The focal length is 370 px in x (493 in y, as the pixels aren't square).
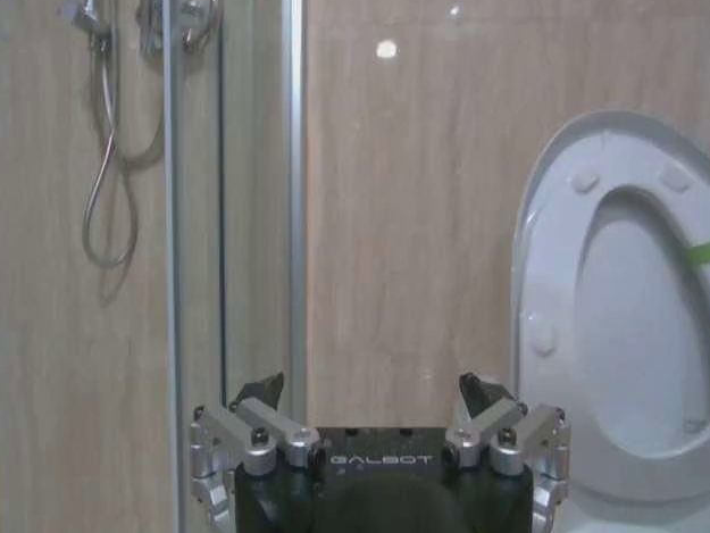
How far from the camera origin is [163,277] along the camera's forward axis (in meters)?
0.918

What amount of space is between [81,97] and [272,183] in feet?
1.870

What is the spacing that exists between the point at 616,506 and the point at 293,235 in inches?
27.31

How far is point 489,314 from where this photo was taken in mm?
847

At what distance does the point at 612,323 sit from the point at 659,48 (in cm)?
54.9

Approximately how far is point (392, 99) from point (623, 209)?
1.641 feet

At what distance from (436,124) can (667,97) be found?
1.653ft

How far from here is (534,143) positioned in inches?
32.85

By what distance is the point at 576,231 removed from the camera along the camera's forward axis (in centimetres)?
56.3

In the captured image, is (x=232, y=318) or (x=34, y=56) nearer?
(x=232, y=318)

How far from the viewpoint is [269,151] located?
0.763 m

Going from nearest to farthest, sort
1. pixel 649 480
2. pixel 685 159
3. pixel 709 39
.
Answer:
pixel 649 480
pixel 685 159
pixel 709 39

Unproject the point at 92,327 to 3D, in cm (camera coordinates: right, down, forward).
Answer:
(-68.9, 12.1, 95.1)

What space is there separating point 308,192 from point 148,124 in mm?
426

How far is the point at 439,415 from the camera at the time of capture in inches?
33.54

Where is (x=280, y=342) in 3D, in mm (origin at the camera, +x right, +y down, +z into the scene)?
(-174, 130, 834)

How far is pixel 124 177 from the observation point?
0.926m

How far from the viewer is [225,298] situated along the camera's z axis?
47.8 centimetres

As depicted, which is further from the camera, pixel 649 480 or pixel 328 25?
pixel 328 25

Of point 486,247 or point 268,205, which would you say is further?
point 486,247

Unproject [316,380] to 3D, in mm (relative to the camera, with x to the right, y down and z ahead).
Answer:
(-97, 205, 880)

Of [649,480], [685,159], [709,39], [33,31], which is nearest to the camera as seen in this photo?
[649,480]

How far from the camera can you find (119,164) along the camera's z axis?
0.923 metres
